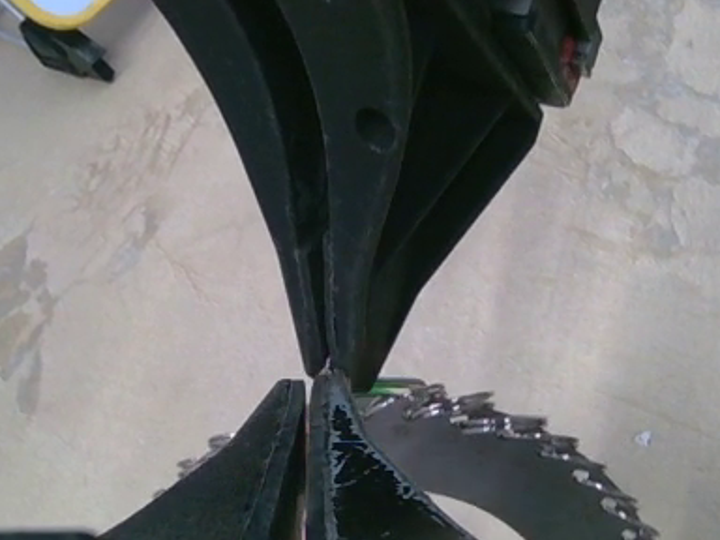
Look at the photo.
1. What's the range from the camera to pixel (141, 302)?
roughly 15.2 in
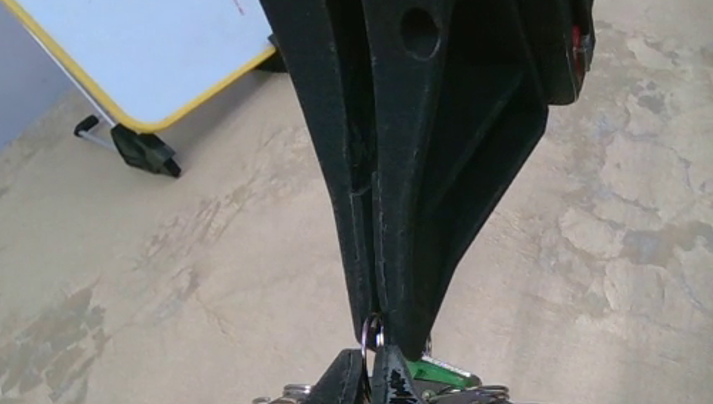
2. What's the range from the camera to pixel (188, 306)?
roughly 15.0 in
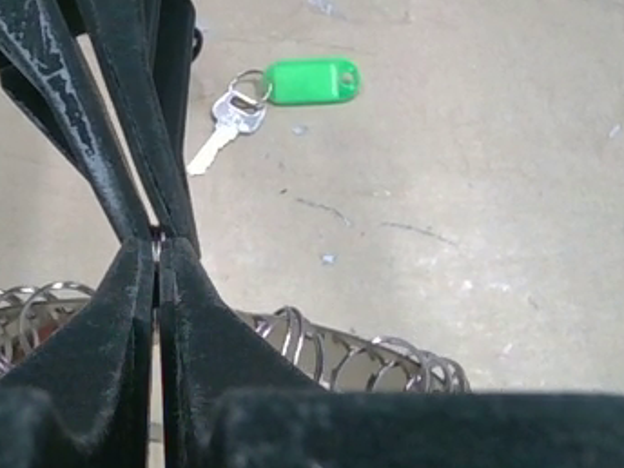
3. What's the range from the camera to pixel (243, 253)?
roughly 14.1 in
